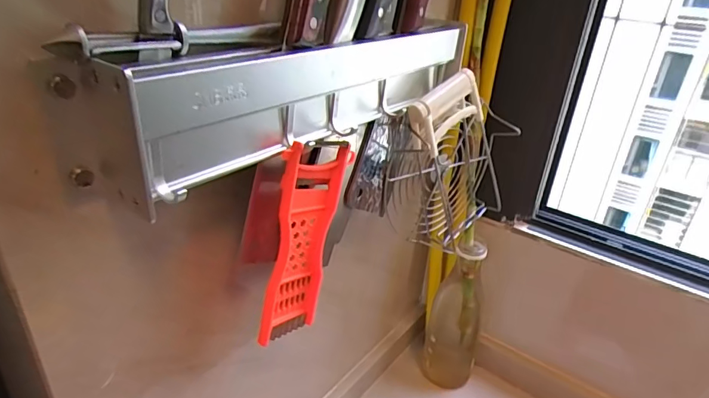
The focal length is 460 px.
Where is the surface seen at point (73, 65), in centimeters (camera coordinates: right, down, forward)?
(-14.0, -6.6, 22.9)

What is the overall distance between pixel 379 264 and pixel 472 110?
248 millimetres

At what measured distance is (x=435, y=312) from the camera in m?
0.66

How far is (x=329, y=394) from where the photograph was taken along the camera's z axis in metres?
0.60

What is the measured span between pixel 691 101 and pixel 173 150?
2.218 ft

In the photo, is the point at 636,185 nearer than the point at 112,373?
No

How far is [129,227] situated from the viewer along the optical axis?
290 mm

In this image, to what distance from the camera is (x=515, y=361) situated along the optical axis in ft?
2.22

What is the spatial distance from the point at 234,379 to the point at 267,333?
0.12 meters

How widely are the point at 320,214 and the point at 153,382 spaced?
0.612 feet

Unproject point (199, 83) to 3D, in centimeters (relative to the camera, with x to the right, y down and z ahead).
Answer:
(-8.2, -6.1, 24.2)

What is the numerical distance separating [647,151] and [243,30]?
2.054 ft

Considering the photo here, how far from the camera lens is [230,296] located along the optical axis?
15.56 inches

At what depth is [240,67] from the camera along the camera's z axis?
26.2 centimetres

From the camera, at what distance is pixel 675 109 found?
0.64 metres

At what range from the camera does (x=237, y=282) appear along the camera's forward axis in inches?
15.88

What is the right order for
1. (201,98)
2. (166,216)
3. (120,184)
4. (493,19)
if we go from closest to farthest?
1. (201,98)
2. (120,184)
3. (166,216)
4. (493,19)

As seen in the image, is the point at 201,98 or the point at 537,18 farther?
the point at 537,18

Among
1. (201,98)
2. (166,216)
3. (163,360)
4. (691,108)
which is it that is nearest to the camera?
(201,98)

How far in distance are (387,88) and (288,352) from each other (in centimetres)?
30.6

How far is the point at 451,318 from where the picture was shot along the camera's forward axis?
2.165ft

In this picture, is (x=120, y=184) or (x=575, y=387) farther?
(x=575, y=387)

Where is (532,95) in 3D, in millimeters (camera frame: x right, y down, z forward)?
(226, -132, 584)
